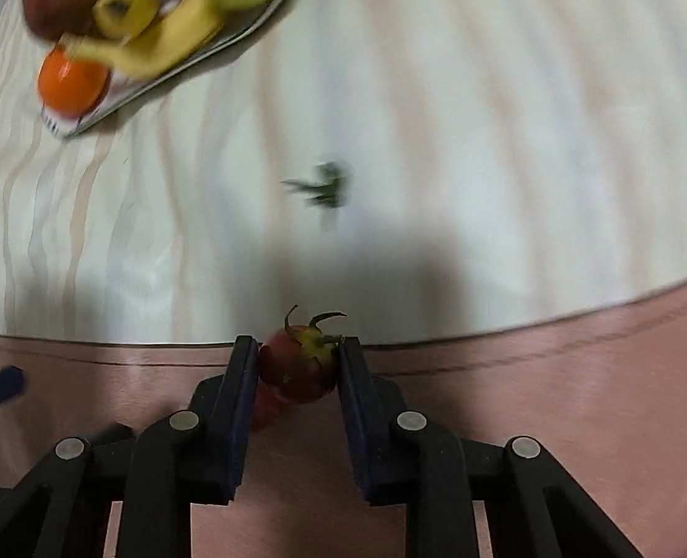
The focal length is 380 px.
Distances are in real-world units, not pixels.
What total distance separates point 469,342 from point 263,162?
0.381 ft

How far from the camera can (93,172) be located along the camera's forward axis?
21.1cm

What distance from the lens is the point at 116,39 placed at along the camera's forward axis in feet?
0.542

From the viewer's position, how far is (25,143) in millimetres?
226

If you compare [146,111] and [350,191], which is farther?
[146,111]

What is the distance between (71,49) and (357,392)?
0.824ft

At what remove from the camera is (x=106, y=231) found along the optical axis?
196mm

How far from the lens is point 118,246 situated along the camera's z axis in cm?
19.3

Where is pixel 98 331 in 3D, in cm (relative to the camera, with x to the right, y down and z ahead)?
(-14.0, 3.3, 18.8)

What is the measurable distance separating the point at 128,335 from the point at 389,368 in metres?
0.141

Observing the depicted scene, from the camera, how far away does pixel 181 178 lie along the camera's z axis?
18.9 cm

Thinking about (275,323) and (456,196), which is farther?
(275,323)

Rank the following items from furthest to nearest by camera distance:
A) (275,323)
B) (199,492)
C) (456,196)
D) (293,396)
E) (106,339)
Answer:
(106,339) → (275,323) → (456,196) → (293,396) → (199,492)

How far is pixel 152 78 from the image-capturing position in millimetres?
196

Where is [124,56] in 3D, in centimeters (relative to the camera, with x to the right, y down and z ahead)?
(-12.5, -12.9, 16.8)

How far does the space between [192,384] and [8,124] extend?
304 mm

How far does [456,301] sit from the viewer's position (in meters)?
0.134
